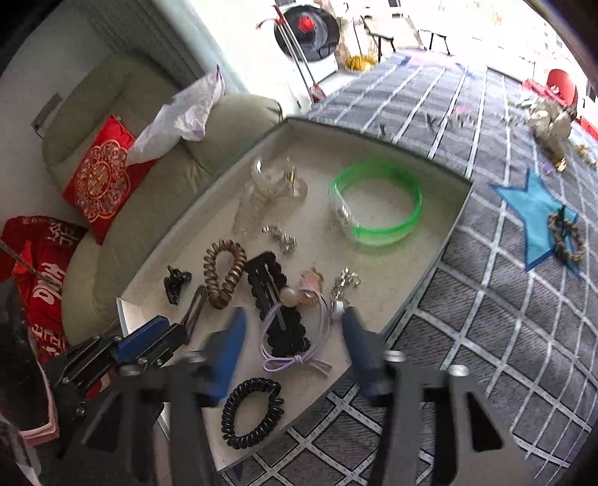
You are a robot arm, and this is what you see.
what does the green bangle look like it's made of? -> Translucent plastic
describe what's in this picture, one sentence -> A gripper is over a shallow whitish tray of hair ties, clips and a green bangle, resting on a grey checked cover beside an olive-coloured armchair with a red cushion.
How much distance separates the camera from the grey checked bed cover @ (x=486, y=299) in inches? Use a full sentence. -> Seen from the camera, the grey checked bed cover @ (x=486, y=299) lies at a depth of 4.6 inches.
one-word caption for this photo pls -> Accessories
